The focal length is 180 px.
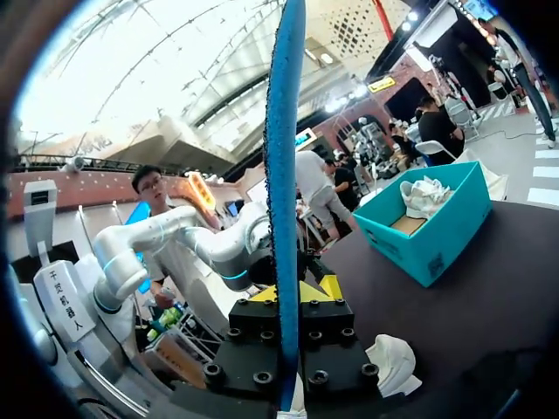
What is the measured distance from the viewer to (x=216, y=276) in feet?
2.814

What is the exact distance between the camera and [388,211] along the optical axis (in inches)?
24.70

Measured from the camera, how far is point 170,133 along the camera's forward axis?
4.140m

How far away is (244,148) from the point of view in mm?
7081

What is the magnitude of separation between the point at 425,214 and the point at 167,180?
5.148 meters

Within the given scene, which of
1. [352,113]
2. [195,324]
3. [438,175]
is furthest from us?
[352,113]

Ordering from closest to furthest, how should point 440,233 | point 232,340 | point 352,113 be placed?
point 232,340 → point 440,233 → point 352,113

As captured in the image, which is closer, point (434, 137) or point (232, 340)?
point (232, 340)

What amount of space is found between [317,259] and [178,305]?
2160mm

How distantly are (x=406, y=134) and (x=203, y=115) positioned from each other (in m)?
5.679

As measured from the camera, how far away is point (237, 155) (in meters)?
7.229

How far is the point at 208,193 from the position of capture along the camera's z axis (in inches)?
184.89

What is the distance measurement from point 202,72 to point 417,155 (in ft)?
20.141

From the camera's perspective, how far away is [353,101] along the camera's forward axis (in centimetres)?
570.2

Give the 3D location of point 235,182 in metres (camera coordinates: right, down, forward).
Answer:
(-2.367, -1.331, 7.331)

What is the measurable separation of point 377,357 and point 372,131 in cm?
496.9

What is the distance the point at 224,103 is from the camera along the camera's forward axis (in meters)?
4.999

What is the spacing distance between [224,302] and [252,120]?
7.016m

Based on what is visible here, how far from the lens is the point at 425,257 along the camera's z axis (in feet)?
0.908

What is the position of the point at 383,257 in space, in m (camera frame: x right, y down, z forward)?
(0.281, 0.134, 0.511)

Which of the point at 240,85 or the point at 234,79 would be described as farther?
the point at 240,85

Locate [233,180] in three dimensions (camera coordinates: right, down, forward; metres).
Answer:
(-2.471, -1.458, 7.395)
